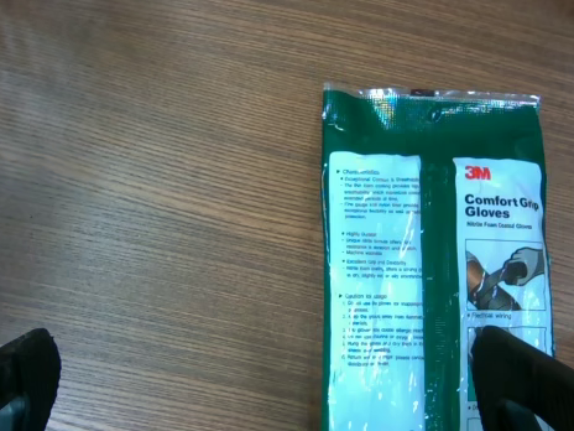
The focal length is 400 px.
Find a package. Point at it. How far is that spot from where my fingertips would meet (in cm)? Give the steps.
Where the fingertips would meet: pixel (264, 351), depth ≈ 9.5 cm
Package: pixel (436, 253), depth ≈ 22.2 cm
Forward = object depth - fingertip depth = 22.2 - 9.5 = 12.7 cm
Right of the fingertips ≈ 9.3 cm
Down from the fingertips ≈ -0.9 cm
Total distance = √(forward² + right² + down²) = √(12.7² + 9.3² + (-0.9)²) = 15.8 cm
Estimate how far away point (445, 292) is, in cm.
21.8
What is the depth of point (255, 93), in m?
0.245
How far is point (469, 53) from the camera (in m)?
0.255
